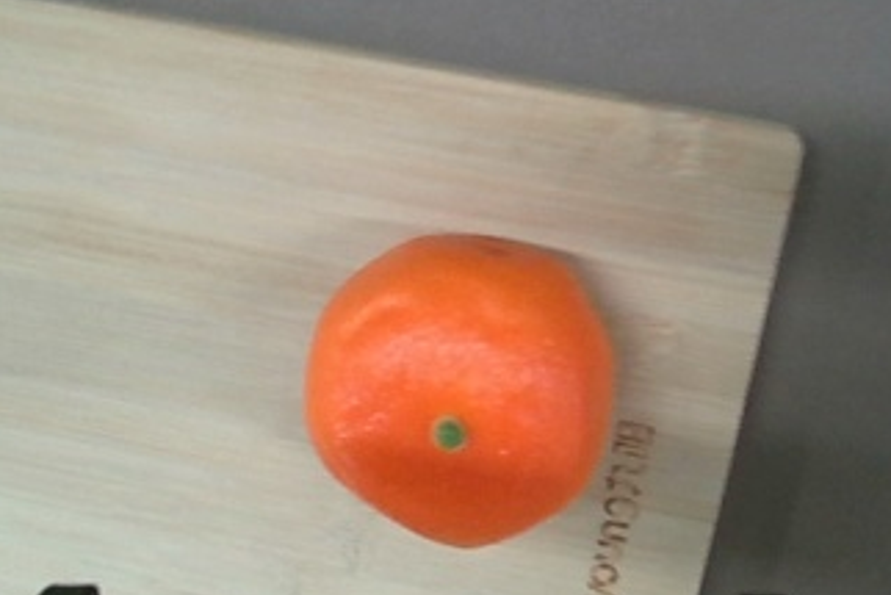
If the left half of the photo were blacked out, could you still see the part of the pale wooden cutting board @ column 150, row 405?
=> no
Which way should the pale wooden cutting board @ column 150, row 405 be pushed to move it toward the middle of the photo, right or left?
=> right
